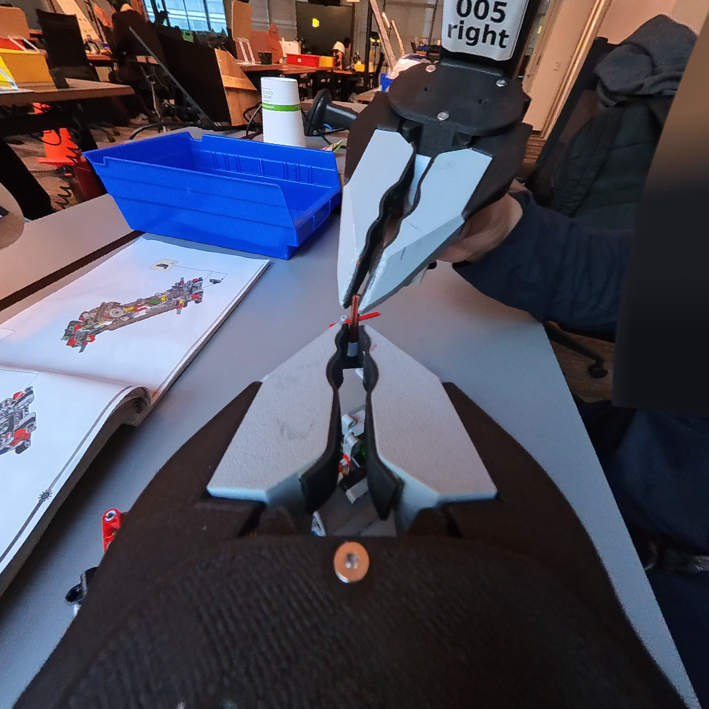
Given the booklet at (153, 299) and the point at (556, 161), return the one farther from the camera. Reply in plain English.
Given the booklet at (153, 299) and the point at (556, 161), the farther one from the lens is the point at (556, 161).
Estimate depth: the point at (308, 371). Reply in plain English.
Along the camera's viewing axis, the point at (308, 371) is 100 millimeters out.
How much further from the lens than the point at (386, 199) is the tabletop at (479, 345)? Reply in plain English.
The depth gap between the point at (386, 199) and the farther tabletop at (479, 345) is 179 millimeters.
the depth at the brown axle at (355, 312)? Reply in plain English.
The brown axle at (355, 312) is at a depth of 134 millimeters.
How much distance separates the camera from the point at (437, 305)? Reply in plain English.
The depth of the point at (437, 305) is 374 millimeters.
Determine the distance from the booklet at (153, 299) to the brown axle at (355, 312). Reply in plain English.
A straight line from the booklet at (153, 299) to the brown axle at (355, 312) would be 308 millimeters long.
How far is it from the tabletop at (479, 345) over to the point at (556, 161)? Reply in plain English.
The estimated distance from the point at (556, 161) to the tabletop at (479, 345) is 982 millimeters.
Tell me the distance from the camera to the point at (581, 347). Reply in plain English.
The distance from the camera to the point at (581, 347) is 1197 millimeters.
